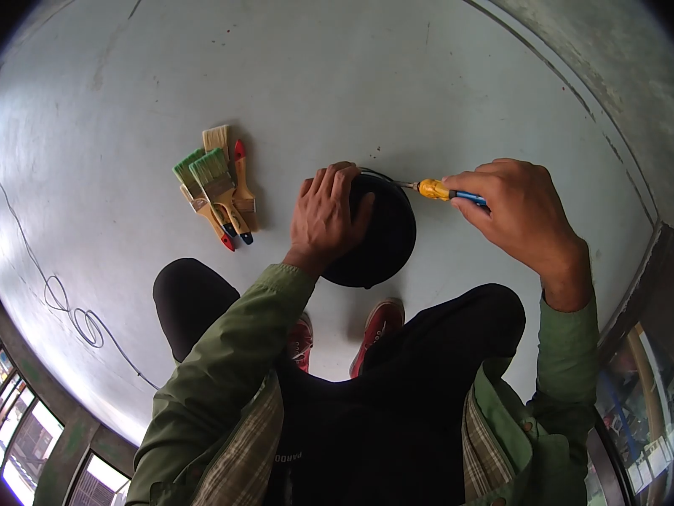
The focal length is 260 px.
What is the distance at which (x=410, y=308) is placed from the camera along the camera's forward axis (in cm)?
65.5

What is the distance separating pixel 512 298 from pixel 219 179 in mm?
619

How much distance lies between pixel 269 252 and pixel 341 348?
0.348 meters

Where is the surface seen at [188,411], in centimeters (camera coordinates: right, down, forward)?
(-15.2, 15.8, 19.5)

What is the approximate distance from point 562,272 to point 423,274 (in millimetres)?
472

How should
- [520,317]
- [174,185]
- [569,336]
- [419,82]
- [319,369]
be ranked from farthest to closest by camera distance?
[319,369] > [174,185] > [419,82] > [520,317] > [569,336]

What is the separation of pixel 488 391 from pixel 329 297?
48.9 centimetres

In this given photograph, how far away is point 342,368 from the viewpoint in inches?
29.38

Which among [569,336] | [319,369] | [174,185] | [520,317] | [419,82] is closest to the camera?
[569,336]

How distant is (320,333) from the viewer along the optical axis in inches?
28.00

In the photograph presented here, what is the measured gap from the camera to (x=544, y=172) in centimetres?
17.7

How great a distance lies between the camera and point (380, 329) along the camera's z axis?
0.631 metres

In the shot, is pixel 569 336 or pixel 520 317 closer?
pixel 569 336

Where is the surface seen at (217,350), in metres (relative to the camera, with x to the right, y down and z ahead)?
(-0.135, 0.107, 0.254)

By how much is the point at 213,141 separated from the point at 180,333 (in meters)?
0.413

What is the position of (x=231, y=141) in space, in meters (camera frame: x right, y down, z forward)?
(-0.238, -0.252, 0.514)

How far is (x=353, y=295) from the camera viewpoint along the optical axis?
660mm

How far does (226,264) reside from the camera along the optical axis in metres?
0.650

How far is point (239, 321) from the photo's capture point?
0.938 ft

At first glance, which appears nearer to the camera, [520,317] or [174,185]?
[520,317]

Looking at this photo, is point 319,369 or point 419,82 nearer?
point 419,82

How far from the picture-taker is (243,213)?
0.578 m

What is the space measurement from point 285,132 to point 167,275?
37.1cm
